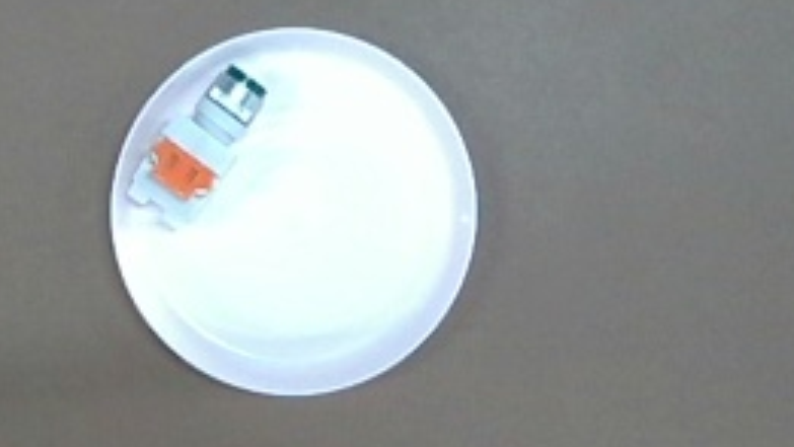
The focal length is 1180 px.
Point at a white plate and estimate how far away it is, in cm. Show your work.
Location: (320, 266)
Endpoints: (165, 341), (423, 83)
Size in pixels = √((423 − 165)² + (341 − 83)²) = 365 px
Physical size ≈ 18.4 cm
Distance from the camera = focal length × physical size / size in pixels = 1180 × 18.4 / 365 = 59.5 cm
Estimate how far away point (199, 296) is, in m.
0.612
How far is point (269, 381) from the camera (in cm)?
61.1
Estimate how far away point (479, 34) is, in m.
0.596
